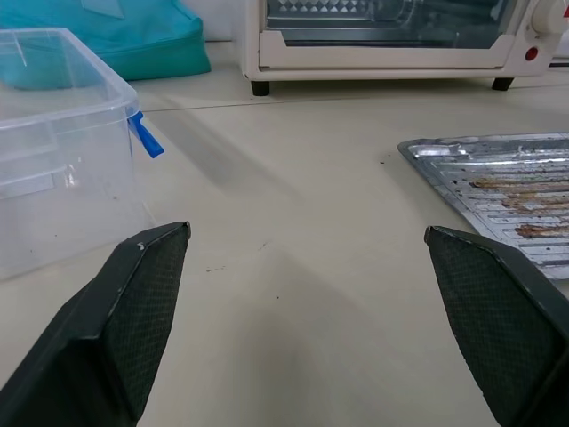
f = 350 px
[request] In terms of distance to the camera, which is greater: the point at x=329, y=173 or the point at x=196, y=57?
[reply] point at x=196, y=57
[request] distance camera the point at x=448, y=255
(in inches) Digits only.
[reply] 3.5
[request] Please tell me the depth of the point at x=282, y=219 as seen from the camera. (in inches) Digits only.
[reply] 7.8
[request] The point at x=39, y=197 — depth? (in inches) Digits only.
[reply] 6.1
[request] What's the straight distance from the point at x=196, y=57 over to the point at x=127, y=26? (in inches) Digits only.
[reply] 3.0
[request] What's the distance to the point at x=127, y=26 from the camera position? (in inches) Digits only.
[reply] 14.6
[request] Tell me how far into the scene the point at x=110, y=208 sits, measured from the camera. (in inches) Digits only.
[reply] 7.1
